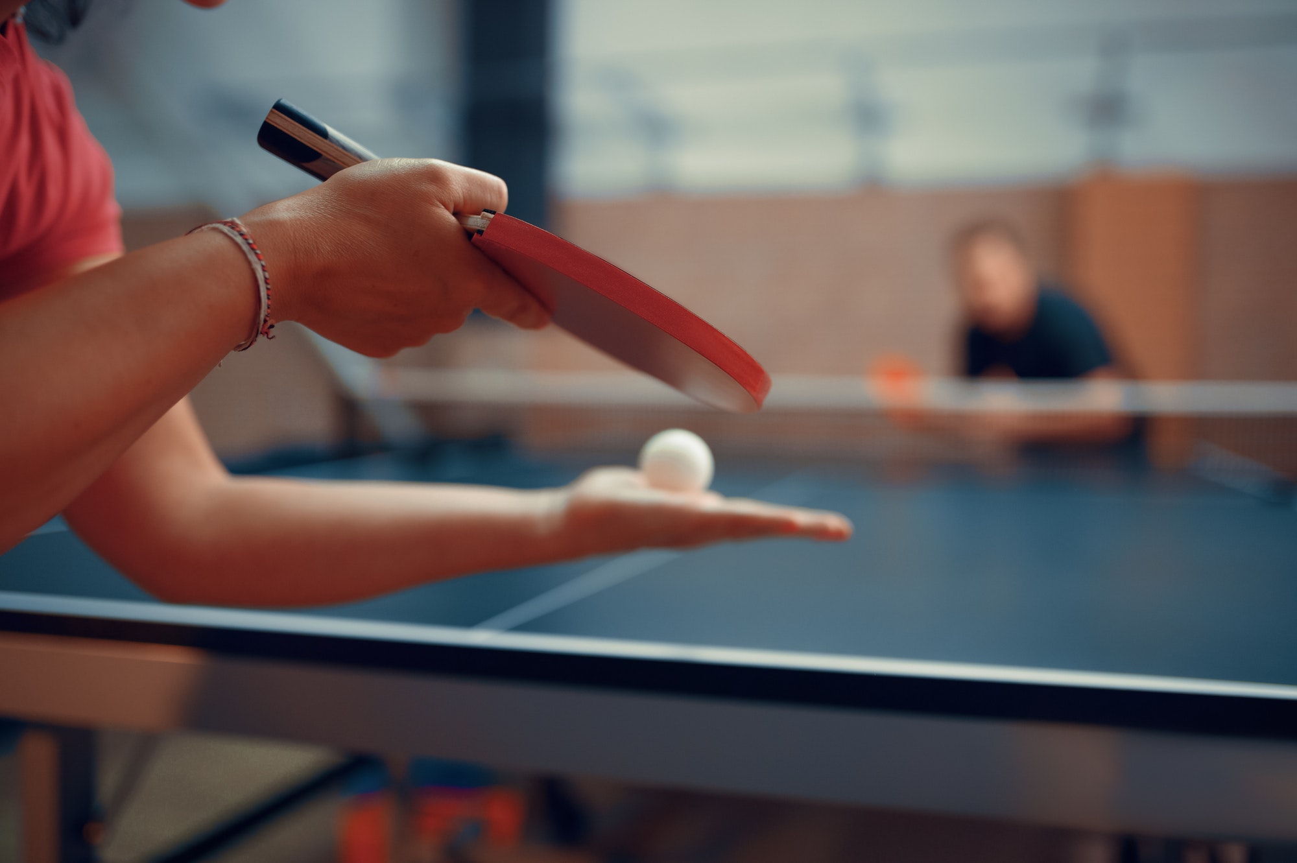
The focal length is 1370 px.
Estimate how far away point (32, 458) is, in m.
0.464
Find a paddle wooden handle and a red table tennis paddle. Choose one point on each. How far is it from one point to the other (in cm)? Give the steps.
Paddle wooden handle: pixel (324, 149), depth: about 55.9 cm
Red table tennis paddle: pixel (568, 283), depth: about 56.2 cm
Gap across the image: about 11.3 cm
Depth gap = 56.2 - 55.9 = 0.3 cm
Total distance = sqrt(gap across the image^2 + depth gap^2) = sqrt(11.3^2 + 0.3^2) = 11.3 cm
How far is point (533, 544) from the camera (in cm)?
70.7
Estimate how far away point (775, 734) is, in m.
0.686
